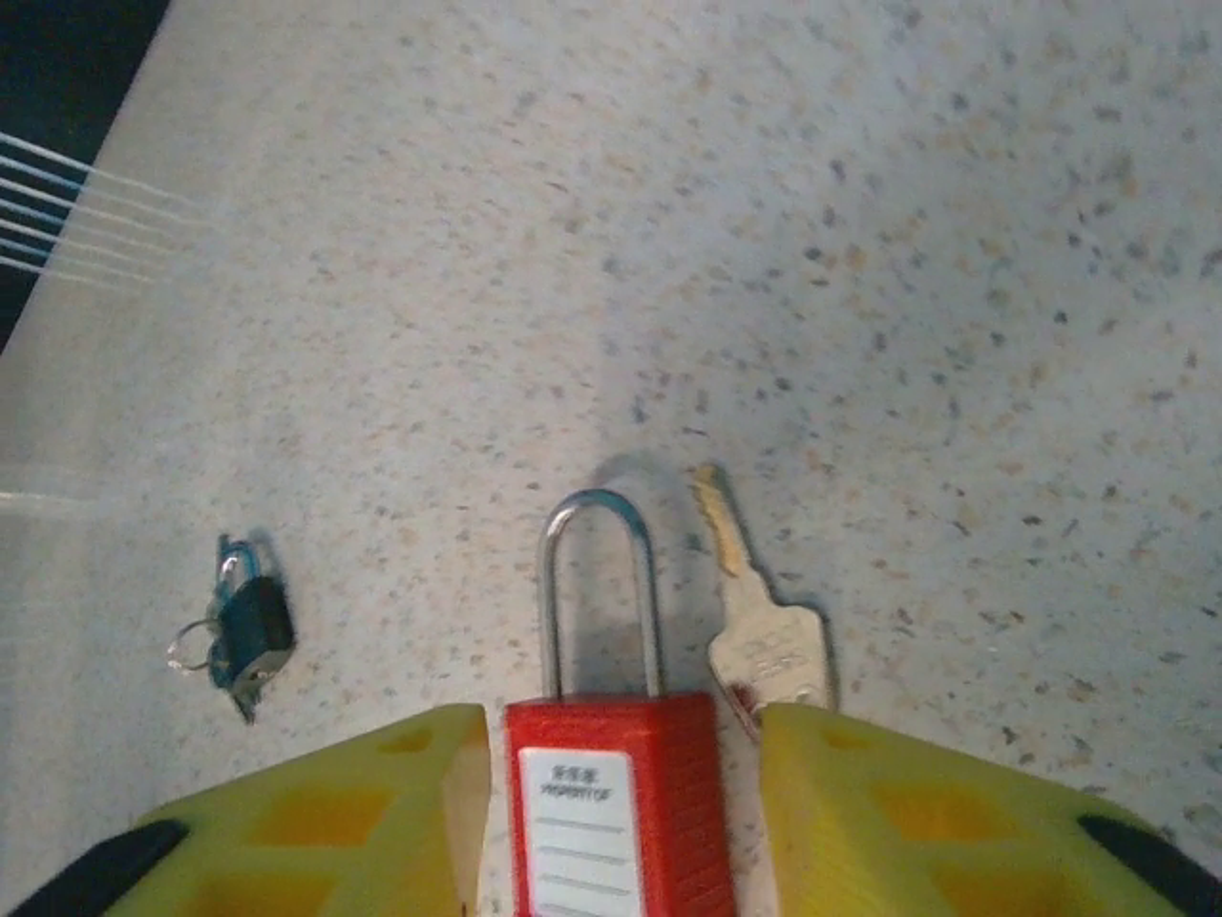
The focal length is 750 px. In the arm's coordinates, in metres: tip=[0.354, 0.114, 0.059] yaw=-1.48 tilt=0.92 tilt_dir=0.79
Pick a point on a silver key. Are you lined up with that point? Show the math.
Silver key: pixel (764, 640)
Where the gripper would land if it went straight down: (807, 706)
Gap right in the image ≈ -0.007 m
Gap up in the image ≈ 0.012 m
Image right, in the arm's axes = (cos(yaw), sin(yaw)) = (cos(-1.48), sin(-1.48)) = (0.091, -0.996)
Image up, in the arm's axes = (-sin(yaw), cos(yaw)) = (0.996, 0.091)
Move = gap right · image right + gap up · image up = -0.007 · (0.091, -0.996) + 0.012 · (0.996, 0.091) = (0.011, 0.008) m
Goal = tip + move = (0.354, 0.114) + (0.011, 0.008) = (0.365, 0.122) m
Length of the move = √(0.011² + 0.008²) = 0.014 m
Lined up (within 0.02 m)? 0.014 < 0.02, so yes
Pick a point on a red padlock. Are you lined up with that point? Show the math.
Red padlock: pixel (615, 812)
Where the gripper would land if it went straight down: (807, 706)
Gap right in the image ≈ -0.027 m
Gap up in the image ≈ -0.018 m
Image right, in the arm's axes = (cos(yaw), sin(yaw)) = (cos(-1.48), sin(-1.48)) = (0.091, -0.996)
Image up, in the arm's axes = (-sin(yaw), cos(yaw)) = (0.996, 0.091)
Move = gap right · image right + gap up · image up = -0.027 · (0.091, -0.996) + (-0.018) · (0.996, 0.091) = (-0.020, 0.025) m
Goal = tip + move = (0.354, 0.114) + (-0.020, 0.025) = (0.334, 0.139) m
Length of the move = √((-0.020)² + 0.025²) = 0.032 m
Lined up (within 0.02 m)? 0.032 ≥ 0.02, so no
